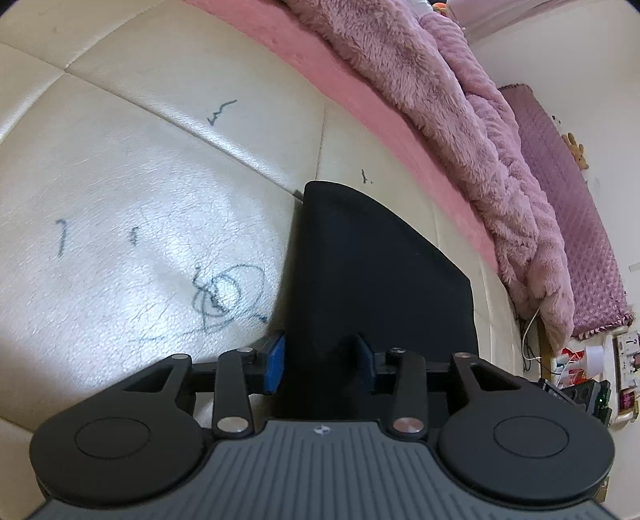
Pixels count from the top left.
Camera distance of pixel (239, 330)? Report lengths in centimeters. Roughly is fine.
Roughly 14 cm
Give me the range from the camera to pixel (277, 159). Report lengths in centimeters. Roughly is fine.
Roughly 19 cm
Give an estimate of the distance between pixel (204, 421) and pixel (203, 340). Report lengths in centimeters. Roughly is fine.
Roughly 4 cm
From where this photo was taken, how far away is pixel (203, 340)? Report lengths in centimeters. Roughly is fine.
Roughly 12 cm
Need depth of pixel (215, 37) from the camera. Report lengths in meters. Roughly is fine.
Roughly 0.17 m
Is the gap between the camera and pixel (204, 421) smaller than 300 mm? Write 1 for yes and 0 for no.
1
